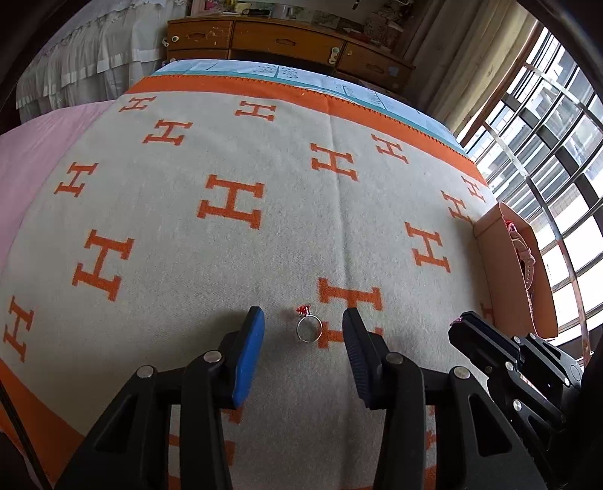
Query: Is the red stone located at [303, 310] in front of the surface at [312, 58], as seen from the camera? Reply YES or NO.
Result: YES.
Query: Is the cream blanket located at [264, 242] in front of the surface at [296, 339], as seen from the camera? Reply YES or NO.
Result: NO.
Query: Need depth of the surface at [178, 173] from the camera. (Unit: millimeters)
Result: 162
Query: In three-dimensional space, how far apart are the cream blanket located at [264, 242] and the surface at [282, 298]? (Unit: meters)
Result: 0.040
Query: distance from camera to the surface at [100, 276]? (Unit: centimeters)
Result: 10.9
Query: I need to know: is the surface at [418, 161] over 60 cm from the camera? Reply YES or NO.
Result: NO.
